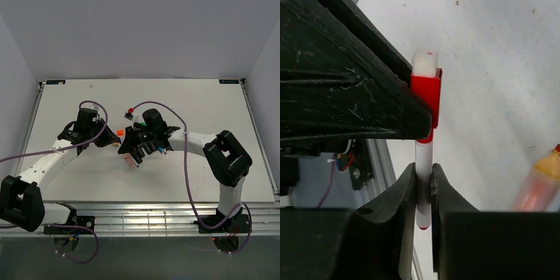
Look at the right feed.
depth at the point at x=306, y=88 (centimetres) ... 8.4
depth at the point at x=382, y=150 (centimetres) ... 38.9
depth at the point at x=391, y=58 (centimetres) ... 9.3
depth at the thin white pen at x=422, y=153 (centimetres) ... 11.5
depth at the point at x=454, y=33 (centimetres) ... 27.9
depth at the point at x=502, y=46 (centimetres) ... 22.7
